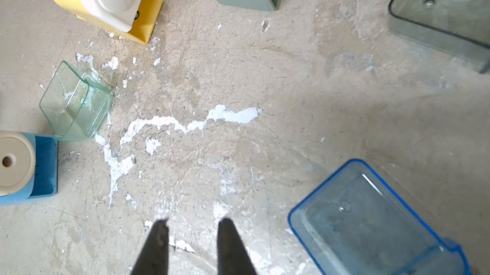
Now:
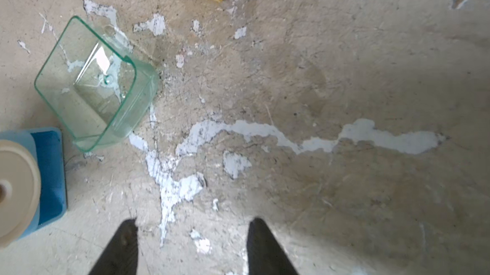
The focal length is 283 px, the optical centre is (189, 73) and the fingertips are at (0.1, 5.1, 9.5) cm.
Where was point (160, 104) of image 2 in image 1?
[113, 112]
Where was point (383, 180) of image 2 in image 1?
[230, 143]
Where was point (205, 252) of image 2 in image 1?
[133, 209]
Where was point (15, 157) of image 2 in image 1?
[19, 142]
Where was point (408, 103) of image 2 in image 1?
[241, 91]
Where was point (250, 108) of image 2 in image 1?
[161, 107]
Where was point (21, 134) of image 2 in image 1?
[28, 134]
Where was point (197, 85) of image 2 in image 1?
[133, 97]
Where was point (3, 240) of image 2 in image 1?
[10, 188]
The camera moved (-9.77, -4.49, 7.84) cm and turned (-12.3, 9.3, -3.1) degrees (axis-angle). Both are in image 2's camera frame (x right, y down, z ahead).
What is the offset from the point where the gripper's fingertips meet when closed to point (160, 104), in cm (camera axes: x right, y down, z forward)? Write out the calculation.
Match in image 1: (113, 112)
Lens distortion: small
With the camera's turn undone = (113, 112) rotated by (12.3, -9.3, 3.1) degrees = (61, 46)
Disparity in x = 61 − 160 = -99 px
Pixels from centre = 61 − 189 = -128 px
Depth = (focal length × move right − pixels from centre × move ahead) / disparity = (283 × (-9.77) − (-128) × 7.84) / (-99) = (-2764.91 − (-1003.52)) / (-99) = -1761.39 / (-99) = 17.8 cm
Right of the camera ≈ -1.8 cm
Down from the camera ≈ 1.8 cm
From the fingertips = (right, down, depth) − fingertips = (-1.8, 1.8, 17.8) − (0.1, 5.1, 9.5) = (-1.9, -3.3, 8.3) cm
Between the fingers? no
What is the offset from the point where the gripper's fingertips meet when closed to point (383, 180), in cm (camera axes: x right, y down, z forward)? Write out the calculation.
Match in image 1: (230, 143)
Lens distortion: small
With the camera's turn undone = (230, 143) rotated by (12.3, -9.3, 3.1) degrees = (181, 81)
Disparity in x = 181 − 383 = -202 px
Pixels from centre = 181 − 189 = -8 px
Depth = (focal length × move right − pixels from centre × move ahead) / disparity = (283 × (-9.77) − (-8) × 7.84) / (-202) = (-2764.91 − (-62.72)) / (-202) = -2702.19 / (-202) = 13.4 cm
Right of the camera ≈ 9.2 cm
Down from the camera ≈ 4.7 cm
From the fingertips = (right, down, depth) − fingertips = (9.2, 4.7, 13.4) − (0.1, 5.1, 9.5) = (9.1, -0.4, 3.9) cm
Between the fingers? no
